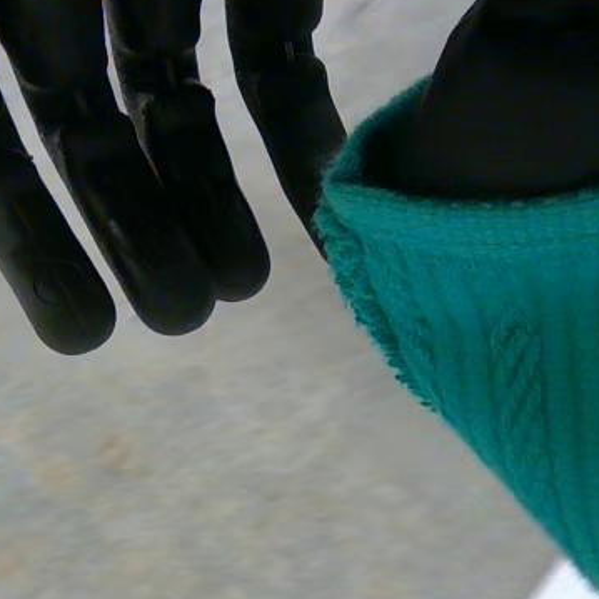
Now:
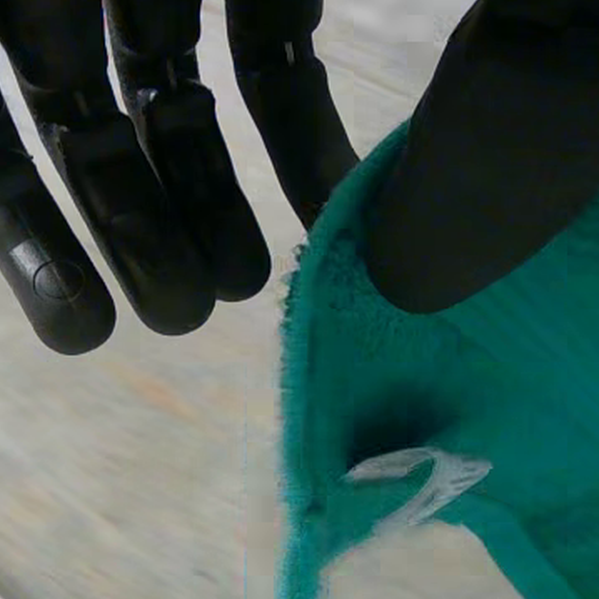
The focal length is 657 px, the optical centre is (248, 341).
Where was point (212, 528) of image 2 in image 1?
out of view
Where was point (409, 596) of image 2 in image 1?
out of view
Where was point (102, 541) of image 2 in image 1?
out of view
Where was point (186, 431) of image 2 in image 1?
out of view
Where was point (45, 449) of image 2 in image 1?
out of view
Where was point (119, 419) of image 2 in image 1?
out of view
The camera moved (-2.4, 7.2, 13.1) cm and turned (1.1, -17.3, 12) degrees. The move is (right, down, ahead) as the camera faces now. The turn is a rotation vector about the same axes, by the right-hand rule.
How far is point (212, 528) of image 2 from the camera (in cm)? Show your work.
Same point in image 1: out of view, so can't triangulate
Depth ≈ 53.8 cm
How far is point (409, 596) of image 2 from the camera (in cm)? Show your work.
Same point in image 1: out of view, so can't triangulate
Depth ≈ 49.3 cm
